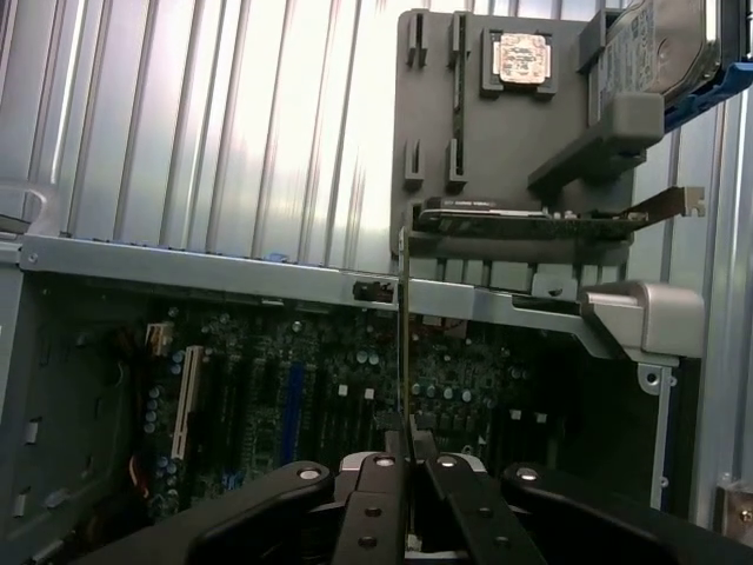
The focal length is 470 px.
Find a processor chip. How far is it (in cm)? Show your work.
Location: (524, 59)
Edge pixels: (497, 58), (550, 58)
Apparent span = 550 - 497 = 53 px
Actual span ≈ 4.6 cm
Depth = focal length × actual span / apparent span = 470 × 4.6 / 53 = 40.8 cm
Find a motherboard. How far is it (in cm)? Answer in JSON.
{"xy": [260, 387], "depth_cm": 36.9}
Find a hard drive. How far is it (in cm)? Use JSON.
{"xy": [662, 50], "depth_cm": 30.0}
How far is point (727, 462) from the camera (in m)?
0.399
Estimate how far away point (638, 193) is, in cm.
41.0
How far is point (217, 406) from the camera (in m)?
0.366
